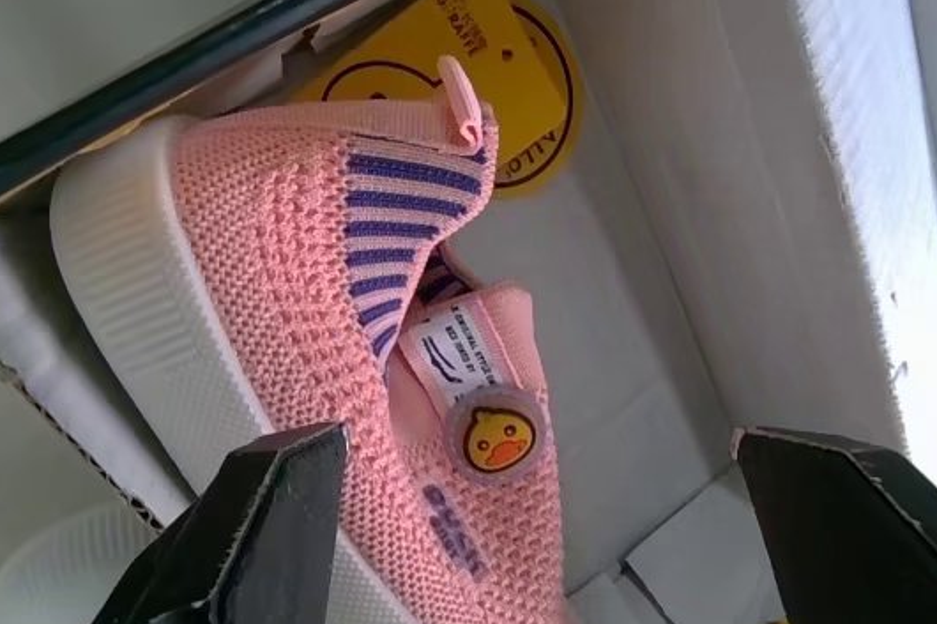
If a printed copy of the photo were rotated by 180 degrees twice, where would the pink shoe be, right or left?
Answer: left
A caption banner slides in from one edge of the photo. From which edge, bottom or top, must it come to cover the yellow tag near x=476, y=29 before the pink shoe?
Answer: top
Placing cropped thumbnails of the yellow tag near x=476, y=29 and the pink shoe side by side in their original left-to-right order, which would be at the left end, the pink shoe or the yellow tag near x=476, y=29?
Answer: the pink shoe
